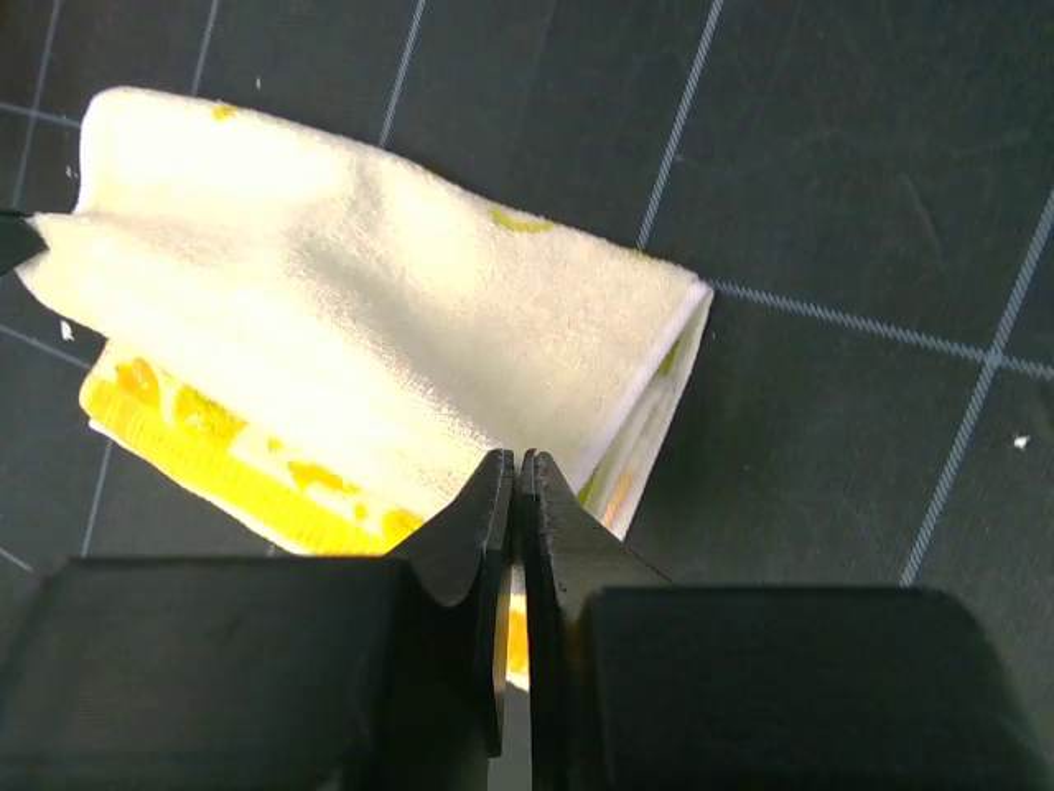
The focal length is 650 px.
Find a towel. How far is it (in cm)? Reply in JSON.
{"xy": [335, 325], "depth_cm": 19.3}
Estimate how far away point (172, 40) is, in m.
0.285
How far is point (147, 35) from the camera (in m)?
0.291
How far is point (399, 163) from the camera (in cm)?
23.5
